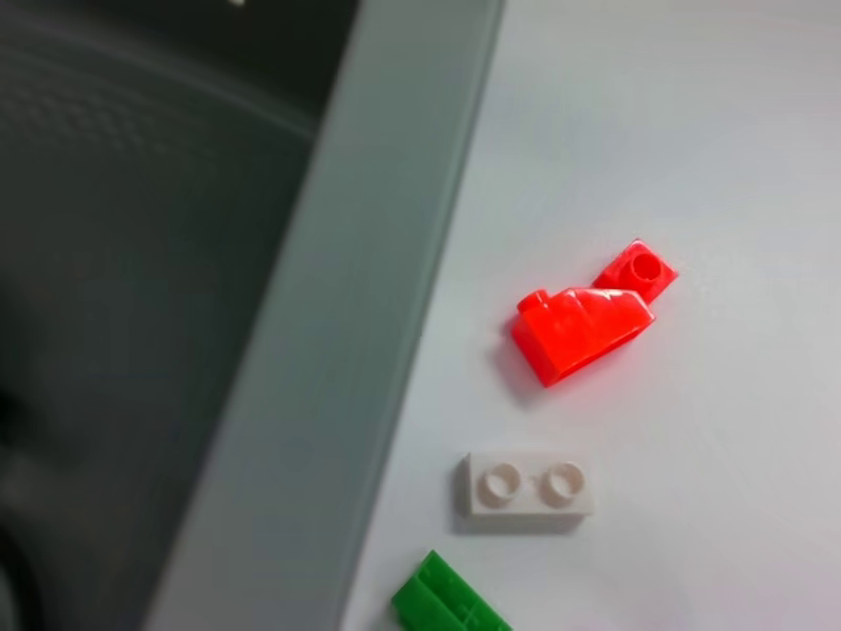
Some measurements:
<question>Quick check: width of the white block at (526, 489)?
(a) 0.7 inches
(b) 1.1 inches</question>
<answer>a</answer>
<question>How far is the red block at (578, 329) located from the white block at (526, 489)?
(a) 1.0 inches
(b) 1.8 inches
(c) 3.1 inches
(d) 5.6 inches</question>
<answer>b</answer>
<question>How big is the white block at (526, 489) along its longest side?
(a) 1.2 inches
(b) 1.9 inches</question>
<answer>a</answer>
